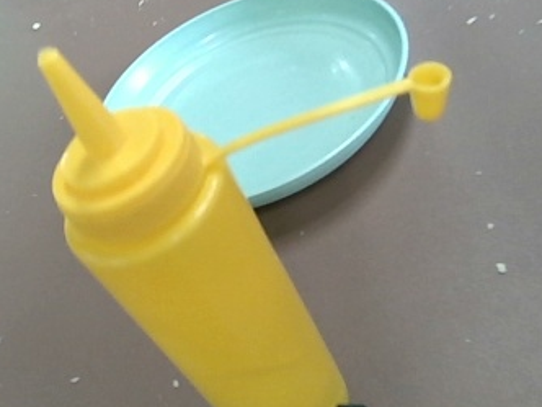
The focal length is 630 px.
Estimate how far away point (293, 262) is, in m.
0.307
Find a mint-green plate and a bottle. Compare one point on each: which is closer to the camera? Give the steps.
Mint-green plate: pixel (271, 54), depth ≈ 42.5 cm
Bottle: pixel (164, 226), depth ≈ 15.2 cm
Depths: 15.2 < 42.5
Answer: bottle
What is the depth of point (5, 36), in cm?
64.9
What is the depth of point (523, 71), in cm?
33.2
